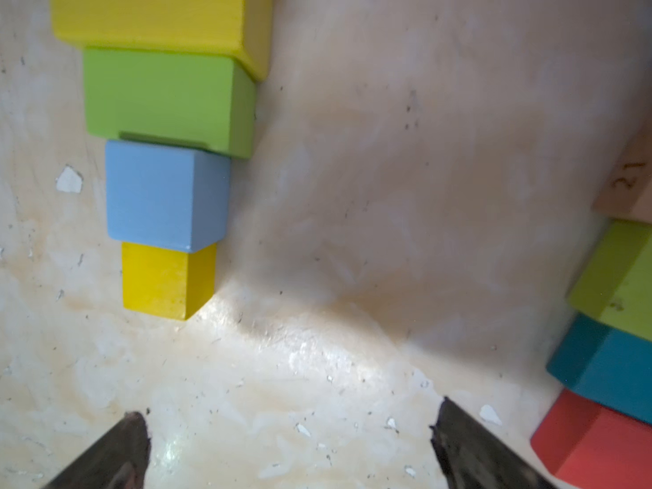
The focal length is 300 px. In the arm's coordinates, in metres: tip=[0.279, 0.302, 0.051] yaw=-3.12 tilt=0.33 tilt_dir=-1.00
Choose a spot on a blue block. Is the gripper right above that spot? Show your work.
Blue block: pixel (167, 185)
Where the gripper would land: (308, 366)
Gap right in the picture: about -0.041 m
Gap up in the picture: about 0.071 m
Picture right, in the arm's axes = (cos(yaw), sin(yaw)) = (cos(-3.12), sin(-3.12)) = (-1.000, -0.022)
Picture up, in the arm's axes = (-sin(yaw), cos(yaw)) = (0.022, -1.000)
Move = gap right * picture right + gap up * picture up = -0.041 * (-1.000, -0.022) + 0.071 * (0.022, -1.000) = (0.043, -0.070) m
Goal = tip + move = (0.279, 0.302) + (0.043, -0.070) = (0.322, 0.232) m
Length of the move = sqrt(0.043^2 + (-0.070)^2) = 0.082 m
Lined up (within 0.02 m)? 0.082 >= 0.02, so no
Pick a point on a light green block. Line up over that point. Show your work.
Light green block: pixel (156, 96)
Where the gripper would land: (308, 366)
Gap right in the picture: about -0.045 m
Gap up in the picture: about 0.096 m
Picture right, in the arm's axes = (cos(yaw), sin(yaw)) = (cos(-3.12), sin(-3.12)) = (-1.000, -0.022)
Picture up, in the arm's axes = (-sin(yaw), cos(yaw)) = (0.022, -1.000)
Move = gap right * picture right + gap up * picture up = -0.045 * (-1.000, -0.022) + 0.096 * (0.022, -1.000) = (0.047, -0.095) m
Goal = tip + move = (0.279, 0.302) + (0.047, -0.095) = (0.326, 0.207) m
Length of the move = sqrt(0.047^2 + (-0.095)^2) = 0.106 m
Lined up to begin with (within 0.02 m)? 0.106 >= 0.02, so no
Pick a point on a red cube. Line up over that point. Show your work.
Red cube: pixel (596, 447)
Where the gripper would land: (308, 366)
Gap right in the picture: about 0.101 m
Gap up in the picture: about -0.009 m
Picture right, in the arm's axes = (cos(yaw), sin(yaw)) = (cos(-3.12), sin(-3.12)) = (-1.000, -0.022)
Picture up, in the arm's axes = (-sin(yaw), cos(yaw)) = (0.022, -1.000)
Move = gap right * picture right + gap up * picture up = 0.101 * (-1.000, -0.022) + (-0.009) * (0.022, -1.000) = (-0.101, 0.007) m
Goal = tip + move = (0.279, 0.302) + (-0.101, 0.007) = (0.178, 0.309) m
Length of the move = sqrt((-0.101)^2 + 0.007^2) = 0.101 m
Lined up to begin with (within 0.02 m)? 0.101 >= 0.02, so no
